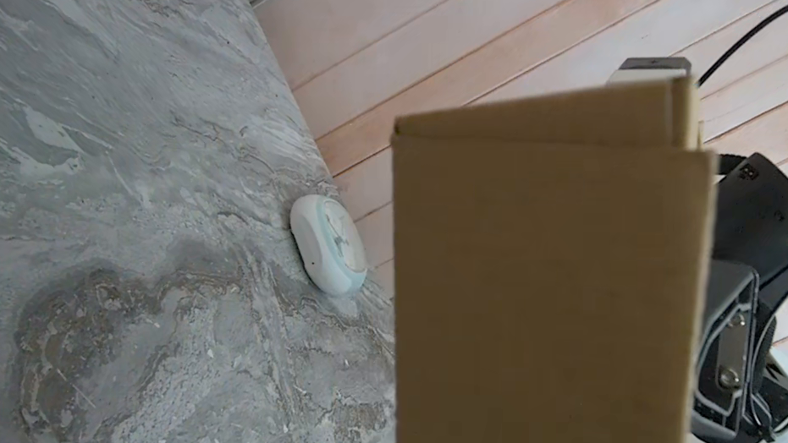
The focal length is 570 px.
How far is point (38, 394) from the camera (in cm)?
27.2
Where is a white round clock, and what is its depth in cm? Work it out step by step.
Pixel: (332, 245)
Opposite edges: (312, 195), (347, 295)
Apparent span = sqrt((347 - 312)**2 + (295 - 195)**2) = 106 px
True span ~ 10.3 cm
Distance from the camera = focal length * true span / apparent span = 570 * 10.3 / 106 = 55.4 cm
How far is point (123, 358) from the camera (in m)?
0.327
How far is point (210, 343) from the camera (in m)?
0.400
